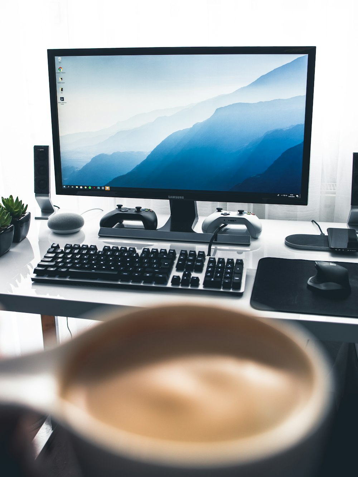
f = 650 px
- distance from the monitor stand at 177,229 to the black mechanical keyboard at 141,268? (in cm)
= 31.6
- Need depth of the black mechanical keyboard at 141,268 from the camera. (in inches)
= 54.6
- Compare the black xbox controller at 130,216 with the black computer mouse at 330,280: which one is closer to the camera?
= black computer mouse
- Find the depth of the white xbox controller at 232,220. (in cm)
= 165.5
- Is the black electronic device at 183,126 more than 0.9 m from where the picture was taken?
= Yep
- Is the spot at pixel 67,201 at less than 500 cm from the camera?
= Yep
